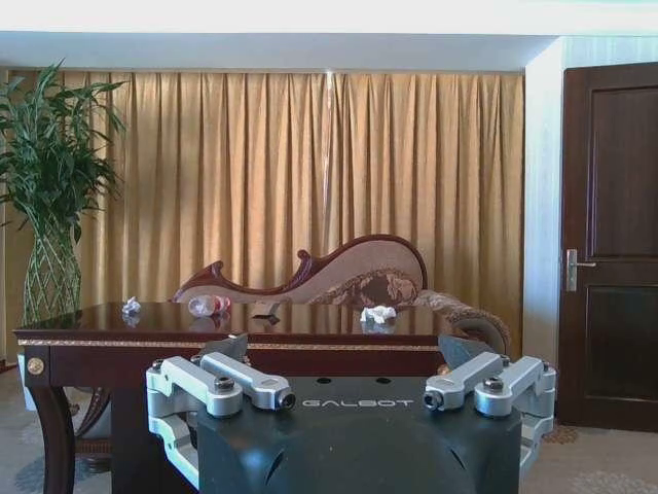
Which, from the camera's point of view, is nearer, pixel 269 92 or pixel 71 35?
pixel 71 35

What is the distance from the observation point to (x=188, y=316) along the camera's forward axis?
122.2cm

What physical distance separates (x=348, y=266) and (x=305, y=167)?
97.7 centimetres

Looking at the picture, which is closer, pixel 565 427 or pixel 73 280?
pixel 565 427

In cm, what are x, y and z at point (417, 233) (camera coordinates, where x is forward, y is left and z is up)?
(323.0, -74.3, 13.0)

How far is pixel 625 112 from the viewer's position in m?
2.223

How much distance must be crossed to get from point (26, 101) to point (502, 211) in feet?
11.110

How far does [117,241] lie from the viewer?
3192mm

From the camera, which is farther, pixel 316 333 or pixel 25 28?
pixel 25 28

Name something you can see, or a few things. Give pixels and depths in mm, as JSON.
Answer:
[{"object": "bottle", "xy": [207, 304], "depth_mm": 1177}, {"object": "white scrap", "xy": [377, 315], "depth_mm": 1153}]

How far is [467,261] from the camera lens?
3216 mm

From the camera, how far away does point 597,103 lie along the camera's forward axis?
88.66 inches

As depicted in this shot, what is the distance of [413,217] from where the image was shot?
10.641ft

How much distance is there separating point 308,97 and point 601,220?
217.8 centimetres

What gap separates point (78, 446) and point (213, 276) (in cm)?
119.1

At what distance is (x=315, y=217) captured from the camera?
10.484 ft

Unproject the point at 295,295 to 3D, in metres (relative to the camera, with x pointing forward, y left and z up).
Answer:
(2.597, 0.190, -0.300)

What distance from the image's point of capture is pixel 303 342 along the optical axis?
103.5 centimetres
